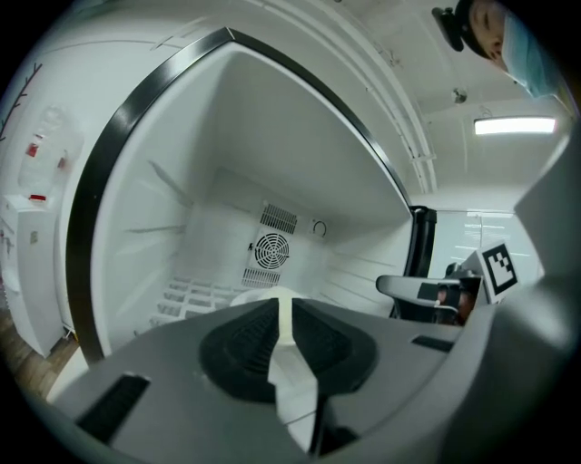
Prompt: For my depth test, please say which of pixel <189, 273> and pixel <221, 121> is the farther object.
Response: pixel <189, 273>

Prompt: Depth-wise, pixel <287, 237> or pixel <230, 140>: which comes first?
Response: pixel <230, 140>

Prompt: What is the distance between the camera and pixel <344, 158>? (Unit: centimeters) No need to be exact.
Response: 15 centimetres

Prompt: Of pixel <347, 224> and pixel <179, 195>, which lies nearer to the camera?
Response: pixel <179, 195>

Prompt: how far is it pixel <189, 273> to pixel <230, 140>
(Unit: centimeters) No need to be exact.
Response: 23 centimetres

